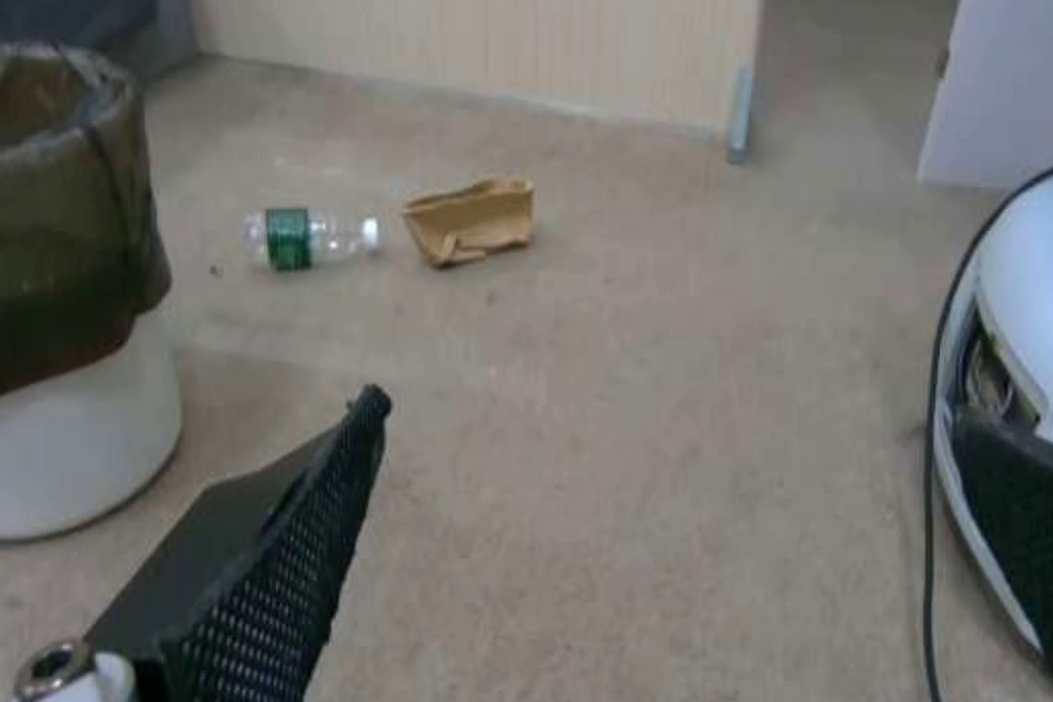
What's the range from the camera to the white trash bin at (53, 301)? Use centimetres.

About 50.9 cm.

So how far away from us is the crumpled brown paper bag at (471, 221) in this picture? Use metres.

Roughly 0.977 m from the viewpoint.

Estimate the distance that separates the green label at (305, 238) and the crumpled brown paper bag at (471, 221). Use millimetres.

226 mm or so.

